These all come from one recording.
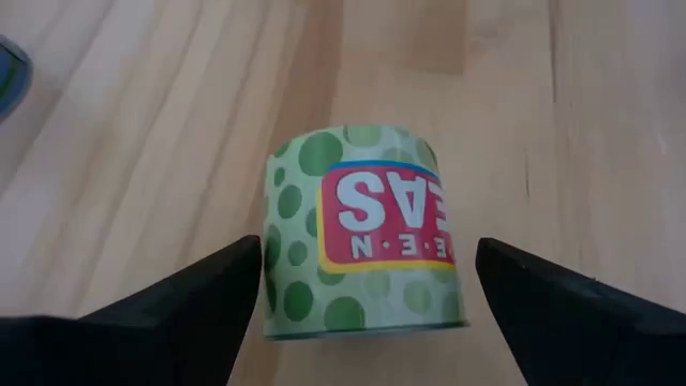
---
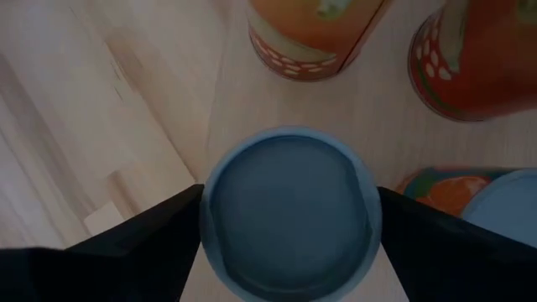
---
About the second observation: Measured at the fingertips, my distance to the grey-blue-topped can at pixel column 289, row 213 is 1 cm.
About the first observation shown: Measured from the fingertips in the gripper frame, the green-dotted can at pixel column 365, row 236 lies 1 cm left, 2 cm up and 2 cm back.
